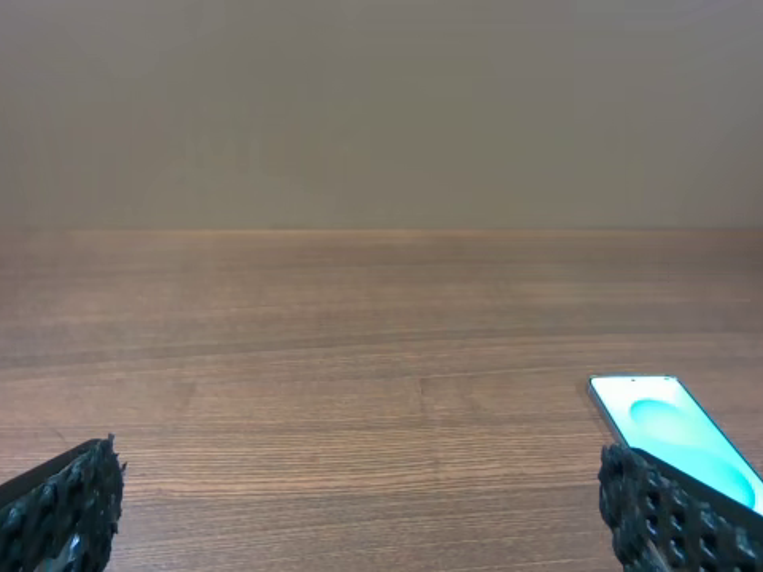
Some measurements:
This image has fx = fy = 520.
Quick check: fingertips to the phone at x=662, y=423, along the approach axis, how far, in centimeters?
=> Around 20.0 centimeters to go.
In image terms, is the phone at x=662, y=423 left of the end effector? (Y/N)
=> N
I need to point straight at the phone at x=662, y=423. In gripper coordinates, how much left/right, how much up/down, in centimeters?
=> It's 19.7 centimeters to the right and 16.2 centimeters down.
